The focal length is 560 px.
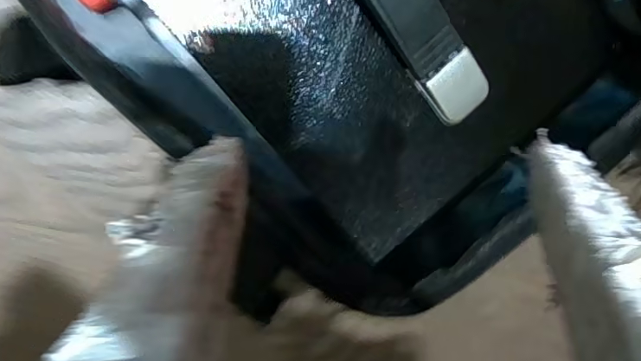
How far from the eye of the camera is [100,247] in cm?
39.9

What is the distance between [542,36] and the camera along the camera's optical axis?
0.275 metres

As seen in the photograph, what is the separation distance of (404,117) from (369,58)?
32 mm

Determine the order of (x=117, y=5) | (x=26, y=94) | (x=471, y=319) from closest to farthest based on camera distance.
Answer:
(x=117, y=5) < (x=26, y=94) < (x=471, y=319)

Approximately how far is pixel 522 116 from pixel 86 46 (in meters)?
0.204

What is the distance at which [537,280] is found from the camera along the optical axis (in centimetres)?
49.0

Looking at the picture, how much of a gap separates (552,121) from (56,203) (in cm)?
31.7

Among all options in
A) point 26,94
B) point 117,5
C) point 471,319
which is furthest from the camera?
point 471,319

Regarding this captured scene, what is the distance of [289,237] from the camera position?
0.890ft

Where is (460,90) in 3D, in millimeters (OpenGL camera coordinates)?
(67, 42, -266)

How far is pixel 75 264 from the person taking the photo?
398mm

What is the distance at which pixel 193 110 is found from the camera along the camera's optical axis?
0.818 ft

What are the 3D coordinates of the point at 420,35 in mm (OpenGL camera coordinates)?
(46, 65, -253)

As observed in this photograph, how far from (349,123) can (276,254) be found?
0.246 ft

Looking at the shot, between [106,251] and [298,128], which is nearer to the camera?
[298,128]

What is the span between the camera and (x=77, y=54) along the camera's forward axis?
23.4 cm

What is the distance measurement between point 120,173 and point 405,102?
219 mm

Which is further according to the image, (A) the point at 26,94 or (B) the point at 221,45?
(A) the point at 26,94

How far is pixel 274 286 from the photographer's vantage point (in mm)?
299

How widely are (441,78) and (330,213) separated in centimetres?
8.2

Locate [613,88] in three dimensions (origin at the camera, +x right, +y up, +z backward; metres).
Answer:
(0.149, 0.046, -0.280)

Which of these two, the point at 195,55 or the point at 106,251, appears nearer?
the point at 195,55

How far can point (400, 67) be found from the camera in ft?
0.869
